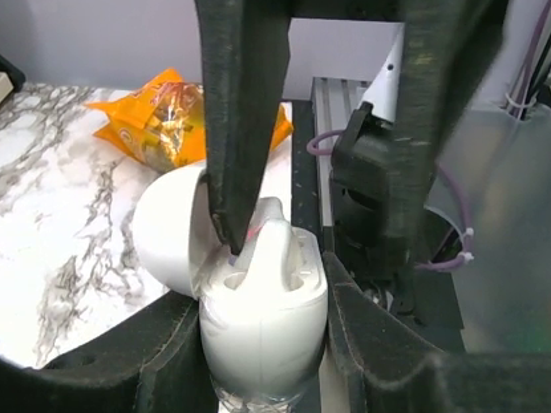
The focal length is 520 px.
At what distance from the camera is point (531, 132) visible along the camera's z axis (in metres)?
0.71

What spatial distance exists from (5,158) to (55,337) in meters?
0.26

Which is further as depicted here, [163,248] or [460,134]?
[460,134]

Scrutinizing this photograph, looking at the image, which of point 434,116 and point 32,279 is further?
point 32,279

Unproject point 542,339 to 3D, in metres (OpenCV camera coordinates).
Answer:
(0.245, 0.122, 0.467)

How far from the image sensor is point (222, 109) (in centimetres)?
10.1

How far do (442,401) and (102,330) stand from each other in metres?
0.45

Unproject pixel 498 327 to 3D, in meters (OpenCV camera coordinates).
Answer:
(0.207, 0.112, 0.474)

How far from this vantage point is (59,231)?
0.52 meters

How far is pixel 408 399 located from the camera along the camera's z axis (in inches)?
1.25

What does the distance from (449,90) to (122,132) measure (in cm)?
50.8

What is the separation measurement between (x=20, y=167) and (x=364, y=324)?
584 mm

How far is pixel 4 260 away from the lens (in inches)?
19.40

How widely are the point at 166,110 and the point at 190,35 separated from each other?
18.8 centimetres

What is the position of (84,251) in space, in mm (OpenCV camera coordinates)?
(-184, 43, 507)

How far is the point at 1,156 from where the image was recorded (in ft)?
1.96

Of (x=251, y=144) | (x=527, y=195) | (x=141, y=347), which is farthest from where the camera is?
(x=527, y=195)

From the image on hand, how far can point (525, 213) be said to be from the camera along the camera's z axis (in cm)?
58.9

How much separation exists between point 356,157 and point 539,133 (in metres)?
0.41

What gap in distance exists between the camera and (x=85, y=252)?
1.661ft

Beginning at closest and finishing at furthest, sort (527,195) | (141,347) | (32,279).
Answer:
(141,347) < (32,279) < (527,195)

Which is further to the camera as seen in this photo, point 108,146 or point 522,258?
point 108,146

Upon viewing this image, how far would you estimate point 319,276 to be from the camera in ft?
0.33
